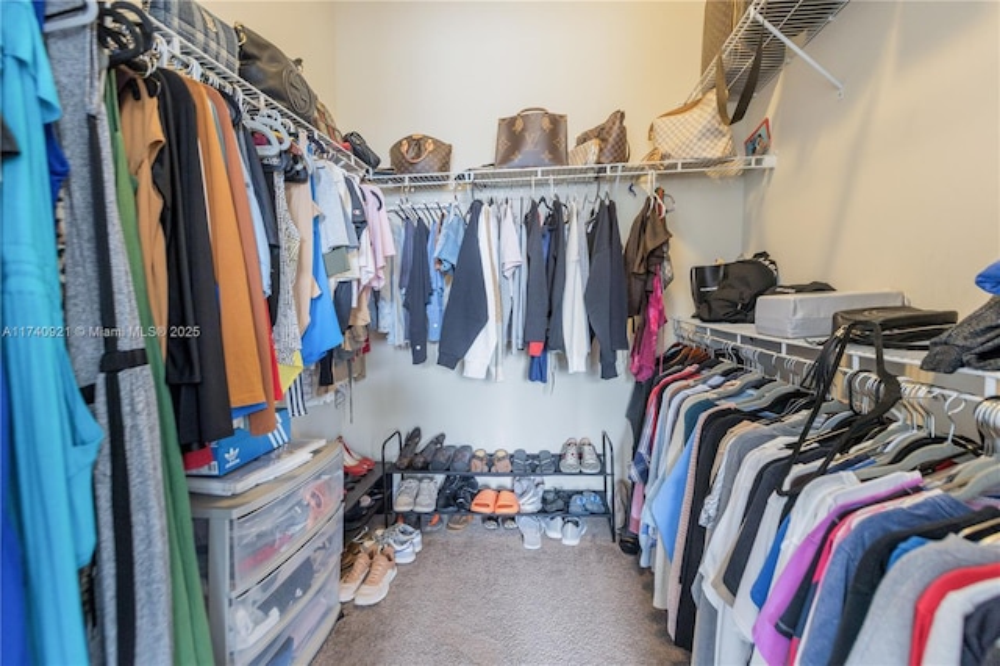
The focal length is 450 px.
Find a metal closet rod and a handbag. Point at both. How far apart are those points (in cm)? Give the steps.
Metal closet rod: at (258, 97), depth: about 137.9 cm
Handbag: at (897, 324), depth: about 99.5 cm
Gap in the image plane: about 177.5 cm
Depth gap = 137.9 - 99.5 = 38.4 cm
Total distance = sqrt(gap in the image plane^2 + depth gap^2) = sqrt(177.5^2 + 38.4^2) = 181.6 cm
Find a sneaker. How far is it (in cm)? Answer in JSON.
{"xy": [377, 579], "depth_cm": 166.3}
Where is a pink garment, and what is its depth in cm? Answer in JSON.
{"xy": [649, 333], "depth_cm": 181.4}
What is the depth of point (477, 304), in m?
1.774
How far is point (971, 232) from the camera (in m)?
1.075
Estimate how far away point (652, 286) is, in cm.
180.1
